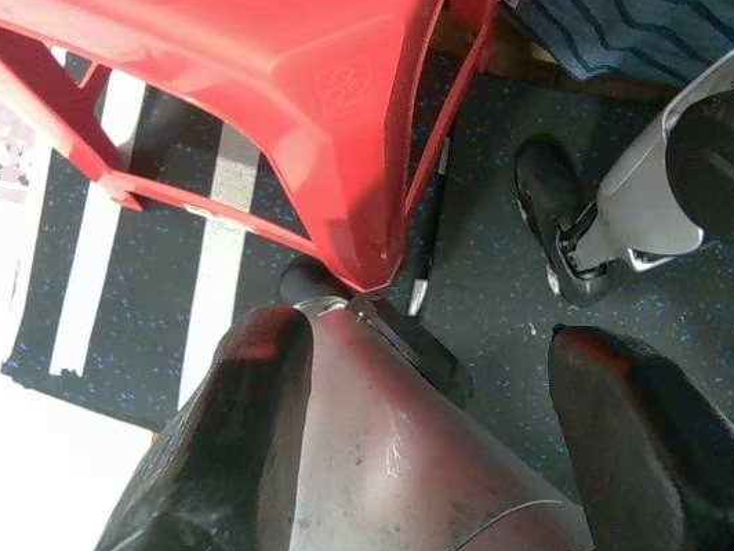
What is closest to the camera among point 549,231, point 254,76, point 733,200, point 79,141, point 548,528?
point 548,528

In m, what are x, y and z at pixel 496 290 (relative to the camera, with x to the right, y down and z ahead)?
(0.156, 0.018, 0.680)

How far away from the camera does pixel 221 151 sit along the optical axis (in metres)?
0.67

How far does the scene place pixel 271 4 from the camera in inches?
7.93

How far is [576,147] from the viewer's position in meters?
0.67

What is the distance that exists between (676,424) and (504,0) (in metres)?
0.63

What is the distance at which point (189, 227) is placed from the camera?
664mm

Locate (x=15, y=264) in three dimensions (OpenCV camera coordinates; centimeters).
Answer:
(-40.8, -1.3, 66.1)

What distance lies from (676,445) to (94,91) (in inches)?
23.06

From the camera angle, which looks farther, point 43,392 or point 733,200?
point 43,392

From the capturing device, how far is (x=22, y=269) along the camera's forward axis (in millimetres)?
662

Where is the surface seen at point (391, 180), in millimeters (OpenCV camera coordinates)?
(15, -60, 354)

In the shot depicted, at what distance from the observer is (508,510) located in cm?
10.7

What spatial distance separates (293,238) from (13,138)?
1.208 feet

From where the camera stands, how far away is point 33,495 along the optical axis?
68.6cm

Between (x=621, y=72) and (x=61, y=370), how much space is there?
733 millimetres

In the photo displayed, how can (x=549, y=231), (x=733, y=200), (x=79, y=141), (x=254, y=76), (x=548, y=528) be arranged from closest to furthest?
(x=548, y=528)
(x=254, y=76)
(x=733, y=200)
(x=79, y=141)
(x=549, y=231)

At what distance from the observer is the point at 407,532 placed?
0.11 m

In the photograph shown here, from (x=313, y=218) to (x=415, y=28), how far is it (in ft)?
0.64

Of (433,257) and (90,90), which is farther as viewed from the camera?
(433,257)

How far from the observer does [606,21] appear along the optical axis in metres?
0.52

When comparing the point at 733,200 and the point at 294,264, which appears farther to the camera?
the point at 294,264

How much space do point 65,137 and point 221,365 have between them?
476 millimetres
